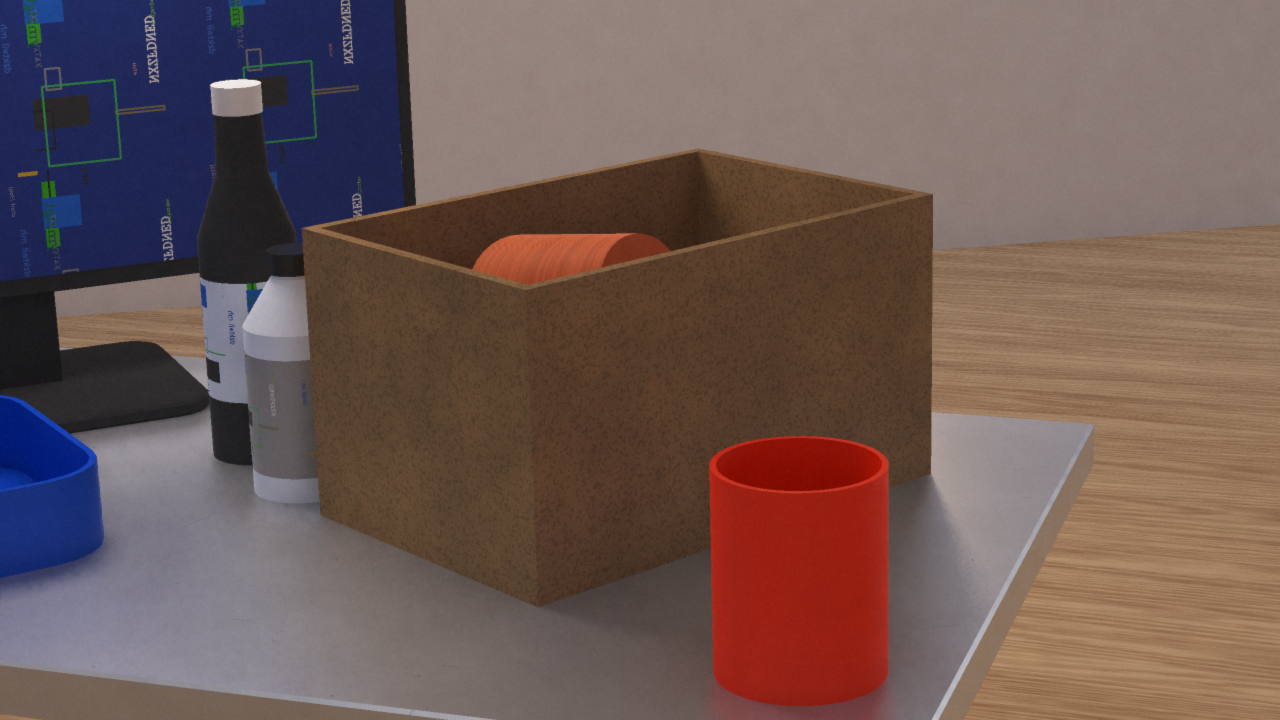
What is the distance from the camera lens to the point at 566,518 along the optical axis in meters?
1.29

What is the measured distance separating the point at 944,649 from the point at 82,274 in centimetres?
70.7

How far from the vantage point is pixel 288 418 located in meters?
1.44

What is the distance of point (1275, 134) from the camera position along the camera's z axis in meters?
4.67

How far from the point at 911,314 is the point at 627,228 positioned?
20.1 centimetres

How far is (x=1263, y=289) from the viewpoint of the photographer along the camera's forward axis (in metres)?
4.26

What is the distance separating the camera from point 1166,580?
2.97 meters

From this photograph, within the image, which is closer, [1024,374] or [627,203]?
[627,203]

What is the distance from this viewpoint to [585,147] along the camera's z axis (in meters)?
4.40

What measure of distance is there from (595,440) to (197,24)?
519 mm

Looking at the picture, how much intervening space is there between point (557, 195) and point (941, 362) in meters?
2.44

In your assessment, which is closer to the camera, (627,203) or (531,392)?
(531,392)

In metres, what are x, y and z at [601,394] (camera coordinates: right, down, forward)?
(-0.020, 0.018, 1.288)

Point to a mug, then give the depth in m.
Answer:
(799, 569), 1.141 m

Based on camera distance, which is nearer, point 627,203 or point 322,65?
point 627,203

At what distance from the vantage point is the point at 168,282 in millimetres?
4313

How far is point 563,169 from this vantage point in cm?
440.3

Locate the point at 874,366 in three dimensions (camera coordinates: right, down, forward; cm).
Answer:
(13.4, 0.4, 142.3)
